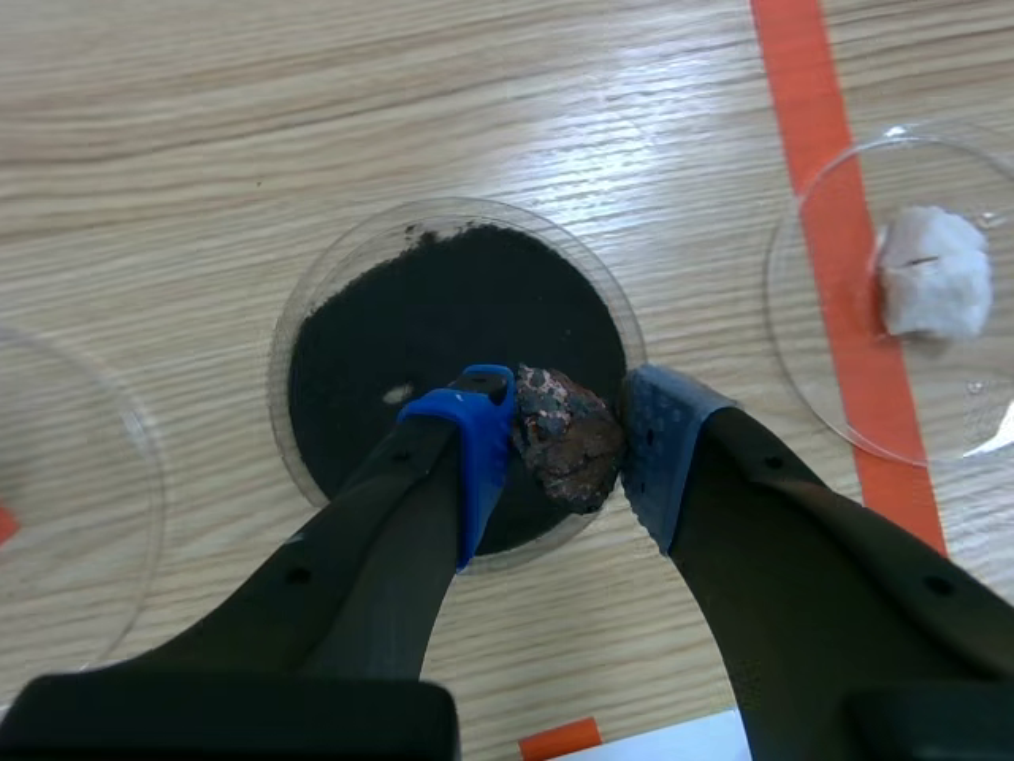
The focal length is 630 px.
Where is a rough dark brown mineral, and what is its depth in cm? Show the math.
Position in the image: (567, 435)
Edges: (564, 505), (572, 380)
Size in pixels = √((572 - 564)² + (505 - 380)²) = 125 px
Actual size ≈ 2.8 cm
Distance = focal length · actual size / size in pixels = 630 · 2.8 / 125 = 14.1 cm
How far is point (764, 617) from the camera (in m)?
0.096
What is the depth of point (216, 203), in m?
0.164
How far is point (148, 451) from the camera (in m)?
0.158
